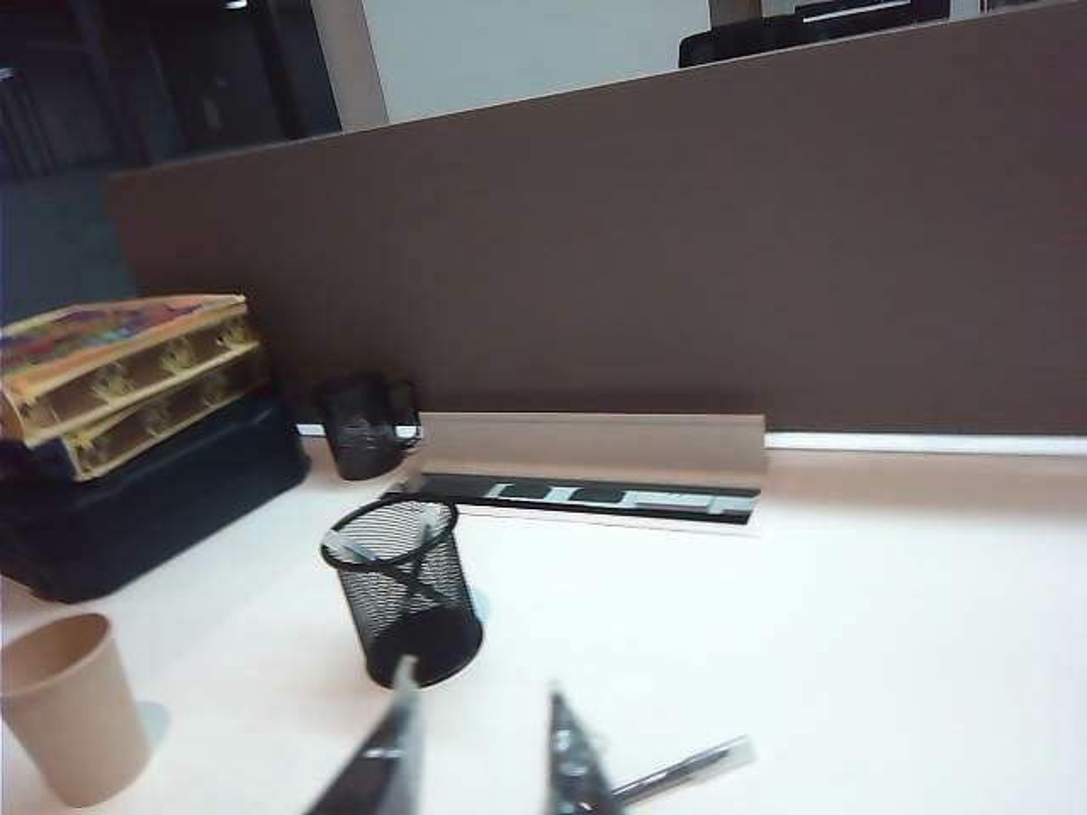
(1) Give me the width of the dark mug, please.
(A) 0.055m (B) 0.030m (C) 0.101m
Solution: C
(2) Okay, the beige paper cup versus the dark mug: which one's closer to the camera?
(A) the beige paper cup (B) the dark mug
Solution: A
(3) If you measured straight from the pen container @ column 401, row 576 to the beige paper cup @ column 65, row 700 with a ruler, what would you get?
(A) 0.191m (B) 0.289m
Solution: A
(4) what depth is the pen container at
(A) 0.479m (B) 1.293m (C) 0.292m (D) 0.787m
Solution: A
